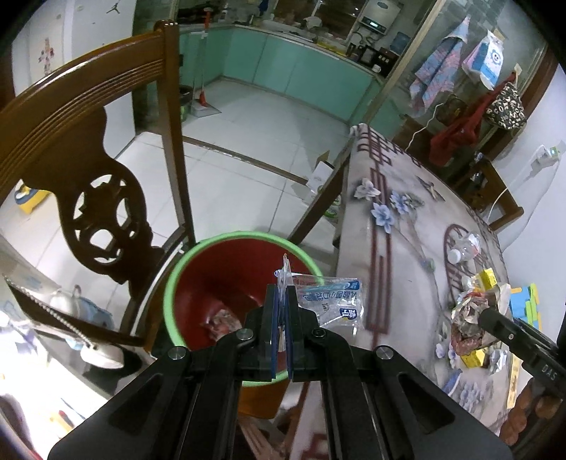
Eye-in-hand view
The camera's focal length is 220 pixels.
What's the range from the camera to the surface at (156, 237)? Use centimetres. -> about 96.7 cm
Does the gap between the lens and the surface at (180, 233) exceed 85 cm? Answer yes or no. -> no
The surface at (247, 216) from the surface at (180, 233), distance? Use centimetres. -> about 69.0 cm
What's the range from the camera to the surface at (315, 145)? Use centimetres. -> about 179.2 cm
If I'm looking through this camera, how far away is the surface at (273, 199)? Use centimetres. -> about 131.2 cm
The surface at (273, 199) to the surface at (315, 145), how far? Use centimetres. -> about 82.3 cm
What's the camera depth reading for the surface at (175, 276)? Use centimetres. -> about 27.9 cm
